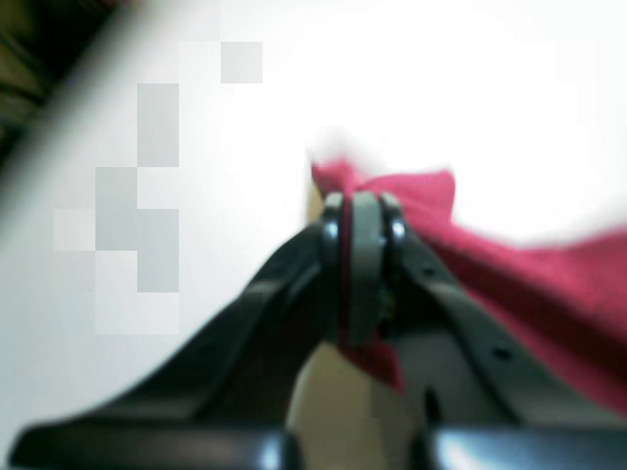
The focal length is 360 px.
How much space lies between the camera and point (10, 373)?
22.2 cm

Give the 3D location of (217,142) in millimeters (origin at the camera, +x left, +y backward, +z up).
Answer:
(68, -265, 66)

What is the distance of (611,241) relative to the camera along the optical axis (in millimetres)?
171

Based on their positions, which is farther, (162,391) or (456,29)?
(456,29)

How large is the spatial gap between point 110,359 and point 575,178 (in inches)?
11.49

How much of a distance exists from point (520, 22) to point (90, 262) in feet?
1.151

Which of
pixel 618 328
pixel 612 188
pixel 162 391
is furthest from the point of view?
pixel 612 188

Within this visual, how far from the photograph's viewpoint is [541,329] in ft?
0.543

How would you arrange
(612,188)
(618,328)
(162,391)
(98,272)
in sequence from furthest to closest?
1. (98,272)
2. (612,188)
3. (618,328)
4. (162,391)

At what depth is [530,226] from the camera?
192 millimetres

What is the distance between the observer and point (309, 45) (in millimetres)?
288

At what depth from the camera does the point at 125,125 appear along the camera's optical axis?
0.948ft

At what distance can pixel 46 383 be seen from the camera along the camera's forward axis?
21.5cm

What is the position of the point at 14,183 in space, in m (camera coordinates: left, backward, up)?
(0.220, -0.286, 0.038)

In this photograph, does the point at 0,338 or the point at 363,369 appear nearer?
the point at 363,369

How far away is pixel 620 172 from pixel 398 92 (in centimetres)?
15.1

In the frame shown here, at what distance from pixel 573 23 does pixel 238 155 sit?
0.268 metres

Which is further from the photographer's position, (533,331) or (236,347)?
(533,331)

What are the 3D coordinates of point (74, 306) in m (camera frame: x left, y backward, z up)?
(0.144, -0.233, -0.044)

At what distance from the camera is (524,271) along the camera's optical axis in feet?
0.534

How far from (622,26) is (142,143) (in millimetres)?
365

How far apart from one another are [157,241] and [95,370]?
8.1cm

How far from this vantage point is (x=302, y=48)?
0.288 m
